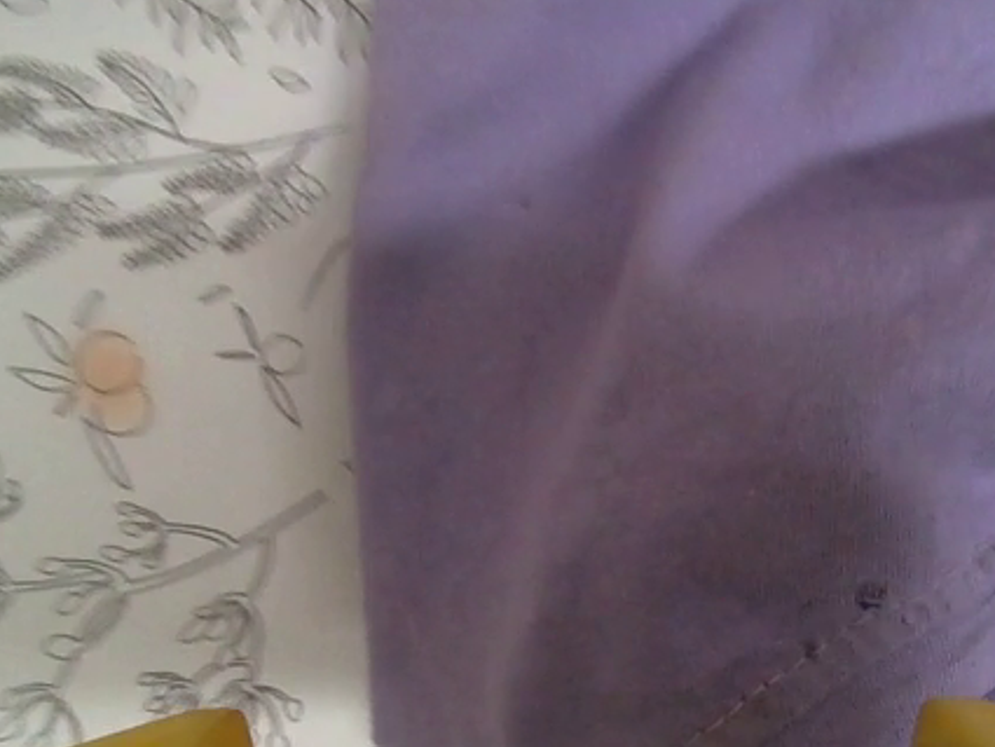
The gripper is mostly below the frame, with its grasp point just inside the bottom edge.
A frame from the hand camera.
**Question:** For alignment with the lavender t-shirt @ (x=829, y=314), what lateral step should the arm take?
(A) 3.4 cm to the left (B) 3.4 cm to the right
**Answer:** B

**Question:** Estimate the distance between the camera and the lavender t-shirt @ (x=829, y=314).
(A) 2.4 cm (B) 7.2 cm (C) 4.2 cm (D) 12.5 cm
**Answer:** D

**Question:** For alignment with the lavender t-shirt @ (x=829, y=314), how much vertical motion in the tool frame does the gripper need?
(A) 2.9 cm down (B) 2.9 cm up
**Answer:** B

